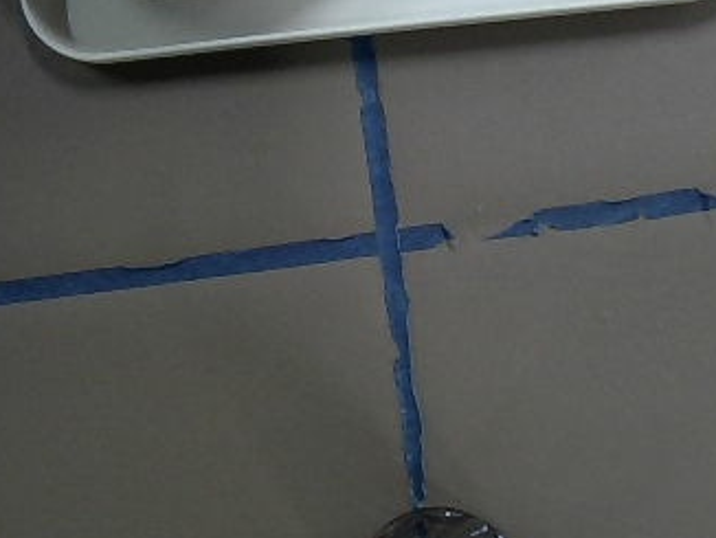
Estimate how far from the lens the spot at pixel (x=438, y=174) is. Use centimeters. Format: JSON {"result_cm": 41.4}
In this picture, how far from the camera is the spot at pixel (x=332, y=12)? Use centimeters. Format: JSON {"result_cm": 42.3}
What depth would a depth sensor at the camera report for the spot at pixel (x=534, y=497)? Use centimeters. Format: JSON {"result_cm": 39.7}
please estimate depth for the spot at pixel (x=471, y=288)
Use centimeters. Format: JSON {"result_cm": 40.8}
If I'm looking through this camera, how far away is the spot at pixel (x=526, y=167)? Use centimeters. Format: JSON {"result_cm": 41.0}
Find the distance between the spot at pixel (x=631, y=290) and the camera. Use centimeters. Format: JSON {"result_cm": 40.1}
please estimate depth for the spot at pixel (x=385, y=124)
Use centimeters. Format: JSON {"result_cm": 41.9}
